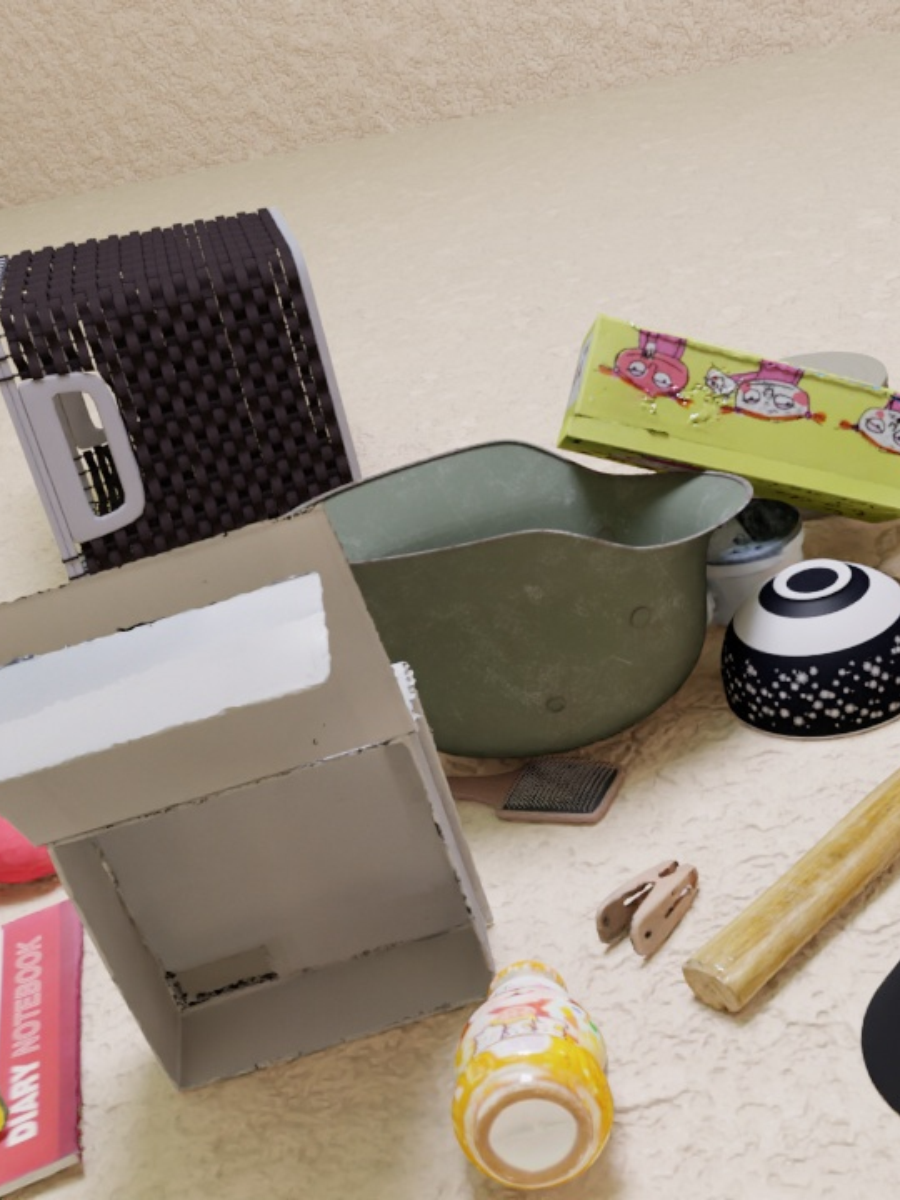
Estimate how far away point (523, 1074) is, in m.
0.59
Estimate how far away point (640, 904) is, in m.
0.71
